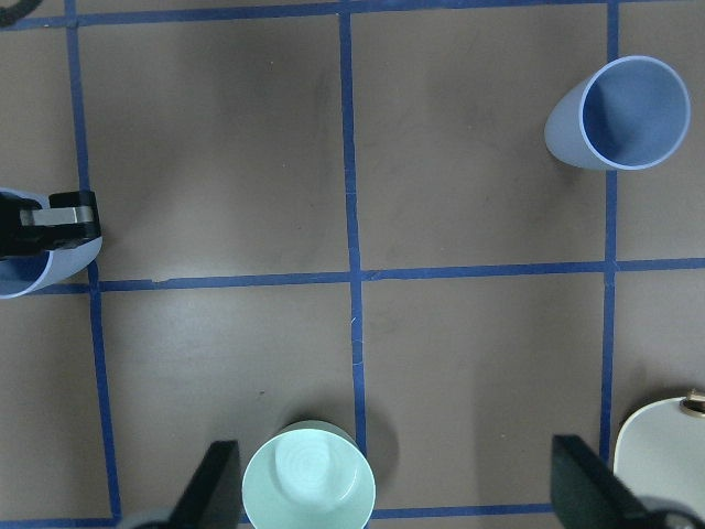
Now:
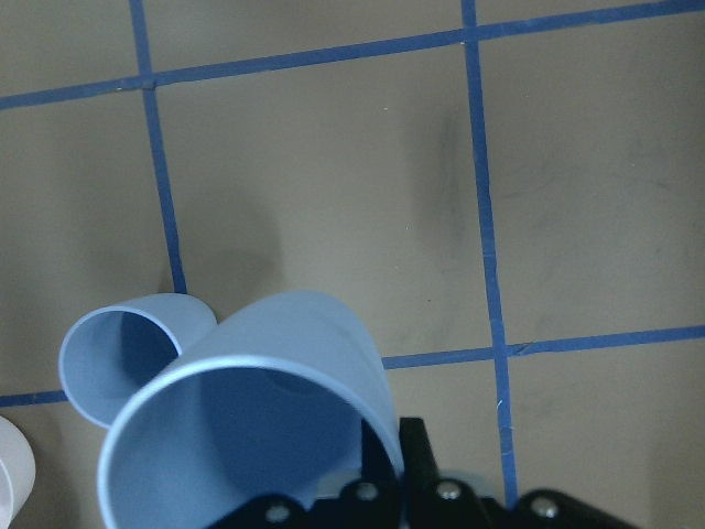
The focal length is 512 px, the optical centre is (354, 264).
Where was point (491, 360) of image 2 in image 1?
[348, 283]
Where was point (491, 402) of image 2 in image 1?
[346, 319]
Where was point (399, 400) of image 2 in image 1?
[268, 312]
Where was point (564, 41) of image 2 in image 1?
[419, 20]
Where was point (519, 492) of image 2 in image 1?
[366, 397]
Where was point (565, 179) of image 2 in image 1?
[415, 134]
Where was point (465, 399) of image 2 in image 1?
[325, 314]
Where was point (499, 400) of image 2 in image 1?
[353, 318]
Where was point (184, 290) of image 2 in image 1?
hidden
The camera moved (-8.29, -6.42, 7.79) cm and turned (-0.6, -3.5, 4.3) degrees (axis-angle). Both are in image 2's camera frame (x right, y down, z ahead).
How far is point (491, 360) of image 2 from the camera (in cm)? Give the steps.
In image 1: (348, 283)
Lens distortion: small
Without the rotation = (348, 283) rotated by (0.6, 3.5, -4.3) degrees = (381, 277)
Shift in x = 381 - 491 = -110 px
Pixels from centre = 381 - 354 = 27 px
Depth = (focal length × move right - pixels from centre × move ahead) / shift = (512 × (-8.29) - 27 × 7.79) / (-110) = (-4244.48 - 210.33) / (-110) = -4454.81 / (-110) = 40.5 cm
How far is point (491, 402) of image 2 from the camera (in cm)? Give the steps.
In image 1: (346, 319)
Lens distortion: small
Without the rotation = (346, 319) rotated by (0.6, 3.5, -4.3) degrees = (381, 313)
Shift in x = 381 - 491 = -110 px
Pixels from centre = 381 - 354 = 27 px
Depth = (focal length × move right - pixels from centre × move ahead) / shift = (512 × (-8.29) - 27 × 7.79) / (-110) = (-4244.48 - 210.33) / (-110) = -4454.81 / (-110) = 40.5 cm
